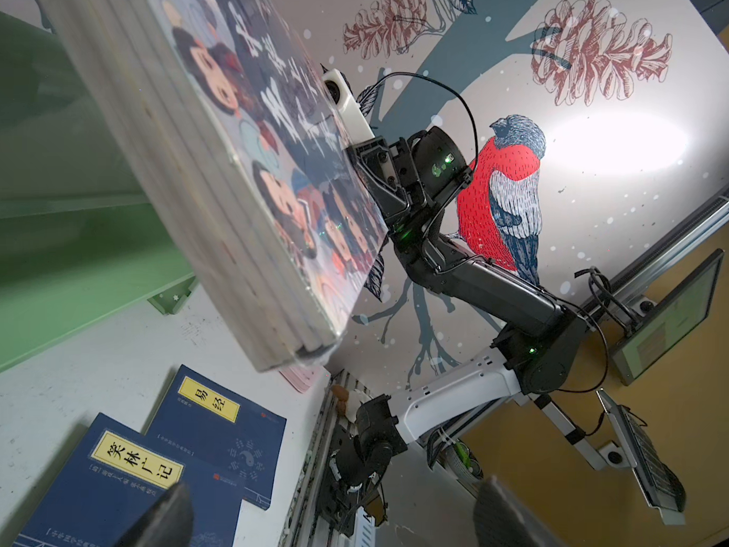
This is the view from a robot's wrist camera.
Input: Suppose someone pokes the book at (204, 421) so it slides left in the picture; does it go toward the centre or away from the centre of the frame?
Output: away from the centre
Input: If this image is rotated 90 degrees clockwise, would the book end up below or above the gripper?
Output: above
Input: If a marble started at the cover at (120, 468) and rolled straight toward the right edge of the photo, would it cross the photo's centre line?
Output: yes
